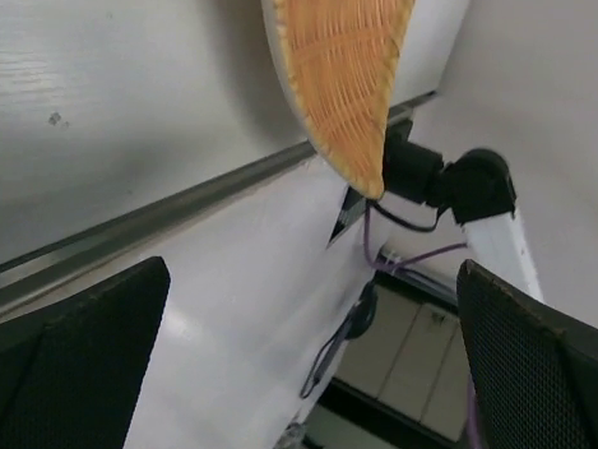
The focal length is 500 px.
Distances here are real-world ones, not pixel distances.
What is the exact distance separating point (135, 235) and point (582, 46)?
2.344 feet

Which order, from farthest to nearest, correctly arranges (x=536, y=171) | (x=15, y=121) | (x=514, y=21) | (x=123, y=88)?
(x=536, y=171)
(x=514, y=21)
(x=123, y=88)
(x=15, y=121)

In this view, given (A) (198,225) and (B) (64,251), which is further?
(A) (198,225)

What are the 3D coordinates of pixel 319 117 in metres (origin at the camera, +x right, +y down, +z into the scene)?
(0.010, -0.052, 0.245)

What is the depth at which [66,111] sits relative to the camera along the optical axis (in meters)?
0.150

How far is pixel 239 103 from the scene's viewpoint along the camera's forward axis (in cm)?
23.6

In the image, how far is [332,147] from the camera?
250 mm

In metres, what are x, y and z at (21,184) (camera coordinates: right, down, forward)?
(-0.079, -0.012, 0.147)

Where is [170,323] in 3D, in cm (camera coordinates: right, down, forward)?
(-6.5, 5.0, 26.0)

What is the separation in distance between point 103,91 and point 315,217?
271 millimetres

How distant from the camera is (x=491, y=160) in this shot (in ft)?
1.586

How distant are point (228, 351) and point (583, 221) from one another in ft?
2.116

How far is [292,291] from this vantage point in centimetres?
45.1

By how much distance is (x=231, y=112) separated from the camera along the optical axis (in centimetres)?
23.3

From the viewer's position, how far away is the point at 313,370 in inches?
28.80

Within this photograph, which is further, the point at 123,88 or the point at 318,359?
the point at 318,359

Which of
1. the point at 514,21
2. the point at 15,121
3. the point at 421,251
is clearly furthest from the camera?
the point at 421,251

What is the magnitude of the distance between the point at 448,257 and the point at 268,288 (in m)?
0.605

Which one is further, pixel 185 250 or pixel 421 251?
pixel 421 251

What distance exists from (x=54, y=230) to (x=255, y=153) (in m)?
0.129

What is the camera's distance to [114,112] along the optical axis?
0.167 m

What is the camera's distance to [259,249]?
0.329 metres

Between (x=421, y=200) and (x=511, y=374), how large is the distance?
44.6cm
